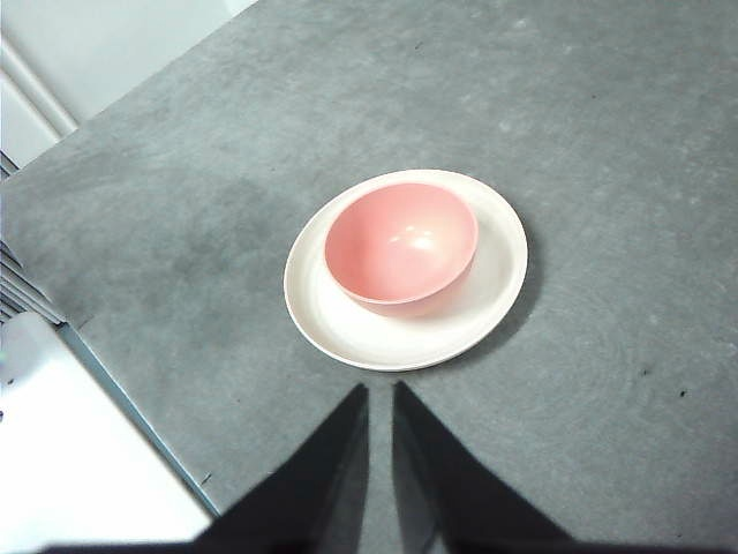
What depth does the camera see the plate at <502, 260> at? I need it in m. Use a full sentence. In camera coordinates, the plate at <502, 260> has a depth of 0.413 meters.
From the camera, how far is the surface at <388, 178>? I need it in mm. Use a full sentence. From the viewpoint of this photo, the surface at <388, 178> is 501 millimeters away.
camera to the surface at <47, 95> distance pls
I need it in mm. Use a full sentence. The estimated depth of the surface at <47, 95> from the camera is 1287 millimeters.
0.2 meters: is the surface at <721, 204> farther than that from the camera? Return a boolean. true
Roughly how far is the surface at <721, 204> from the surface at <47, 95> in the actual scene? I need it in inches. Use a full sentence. From the surface at <721, 204> to the surface at <47, 95> it is 57.0 inches.
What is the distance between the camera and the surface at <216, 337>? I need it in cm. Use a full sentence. The distance from the camera to the surface at <216, 337> is 45.1 centimeters.
